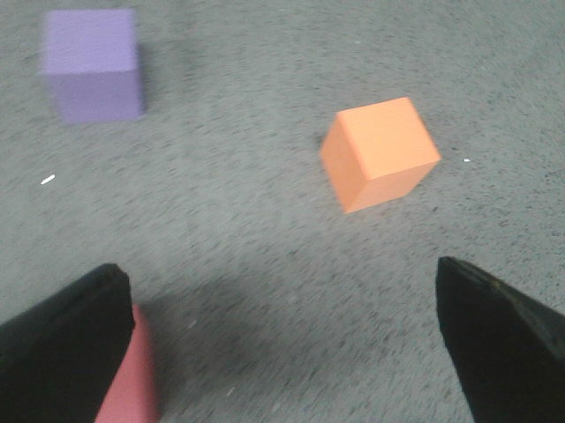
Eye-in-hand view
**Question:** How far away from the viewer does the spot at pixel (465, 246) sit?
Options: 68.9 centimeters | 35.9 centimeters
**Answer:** 35.9 centimeters

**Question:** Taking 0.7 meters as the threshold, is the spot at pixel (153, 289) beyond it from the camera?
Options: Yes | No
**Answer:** No

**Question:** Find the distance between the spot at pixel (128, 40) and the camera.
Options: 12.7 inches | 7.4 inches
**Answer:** 12.7 inches

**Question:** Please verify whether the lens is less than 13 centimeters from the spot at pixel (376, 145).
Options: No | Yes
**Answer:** No

